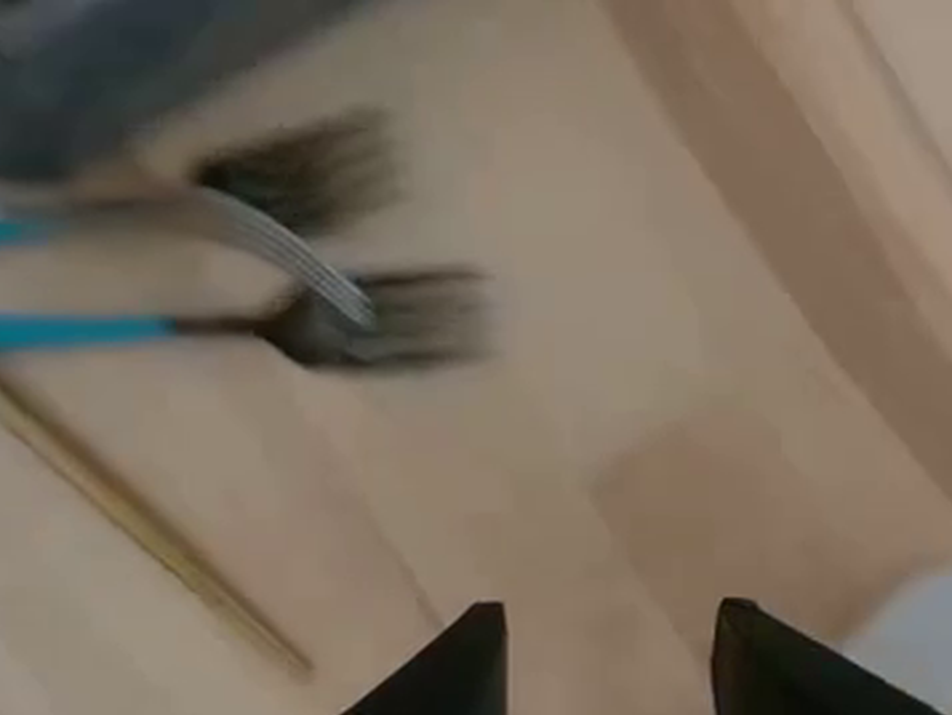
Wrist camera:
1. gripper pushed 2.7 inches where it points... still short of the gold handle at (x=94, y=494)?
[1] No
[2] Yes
[2]
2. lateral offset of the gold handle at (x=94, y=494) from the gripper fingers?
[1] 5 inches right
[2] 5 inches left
[2]
